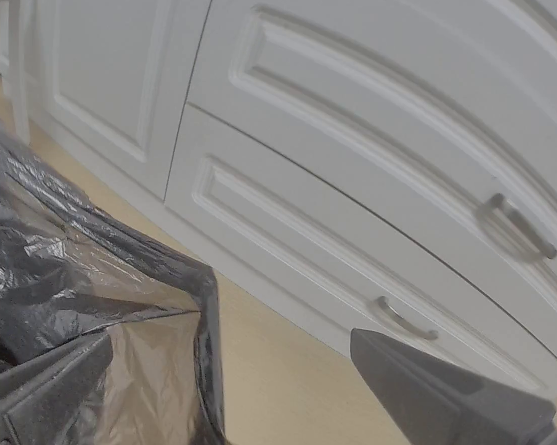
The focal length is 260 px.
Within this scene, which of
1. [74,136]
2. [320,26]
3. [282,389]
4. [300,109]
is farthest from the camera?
[74,136]

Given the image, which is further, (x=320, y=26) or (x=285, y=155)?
(x=285, y=155)

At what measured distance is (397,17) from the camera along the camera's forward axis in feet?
0.59

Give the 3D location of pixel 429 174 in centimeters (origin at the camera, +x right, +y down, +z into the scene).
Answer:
(14.8, -4.4, 24.0)

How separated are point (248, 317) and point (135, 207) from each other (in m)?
0.29

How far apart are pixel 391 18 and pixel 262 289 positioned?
1.285ft

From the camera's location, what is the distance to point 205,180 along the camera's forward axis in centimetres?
34.6

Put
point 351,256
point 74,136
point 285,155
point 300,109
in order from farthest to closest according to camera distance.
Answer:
point 74,136, point 351,256, point 285,155, point 300,109

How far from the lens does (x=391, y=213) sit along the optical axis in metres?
0.28

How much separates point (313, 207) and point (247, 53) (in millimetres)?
185

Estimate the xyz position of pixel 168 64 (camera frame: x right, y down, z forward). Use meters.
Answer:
(-0.130, -0.198, 0.270)

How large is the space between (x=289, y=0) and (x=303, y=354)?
0.48 m

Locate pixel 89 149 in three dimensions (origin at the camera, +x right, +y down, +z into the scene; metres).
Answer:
(-0.371, -0.146, 0.417)

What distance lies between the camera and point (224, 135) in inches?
11.75

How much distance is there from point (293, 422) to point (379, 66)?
1.481 feet

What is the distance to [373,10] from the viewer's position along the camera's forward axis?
0.18 metres

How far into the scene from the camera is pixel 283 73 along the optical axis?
9.38 inches

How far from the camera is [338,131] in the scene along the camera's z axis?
25.1 cm

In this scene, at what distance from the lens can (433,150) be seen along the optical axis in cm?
22.7

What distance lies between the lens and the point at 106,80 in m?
0.31

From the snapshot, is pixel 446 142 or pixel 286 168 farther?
pixel 286 168

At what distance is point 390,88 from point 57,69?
22.22 inches

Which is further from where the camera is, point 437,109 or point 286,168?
point 286,168
